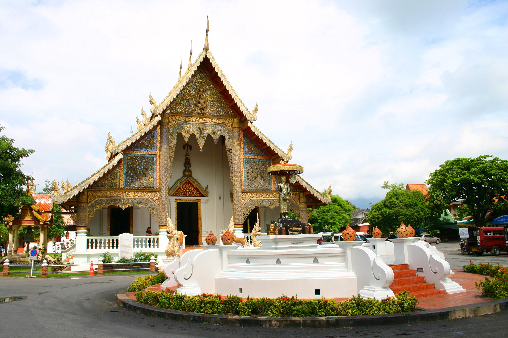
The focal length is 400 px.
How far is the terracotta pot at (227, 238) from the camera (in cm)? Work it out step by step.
Opposite edges: (227, 229), (227, 244)
Real size ≈ 29.0 cm
Size in the image = 244 - 229 = 15 px
Depth = focal length * real size / size in the image = 400 * 29.0 / 15 = 773.3 cm
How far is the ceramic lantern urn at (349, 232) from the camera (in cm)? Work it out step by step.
Opposite edges: (348, 223), (348, 241)
Real size ≈ 32.0 cm
Size in the image = 241 - 223 = 18 px
Depth = focal length * real size / size in the image = 400 * 32.0 / 18 = 711.1 cm
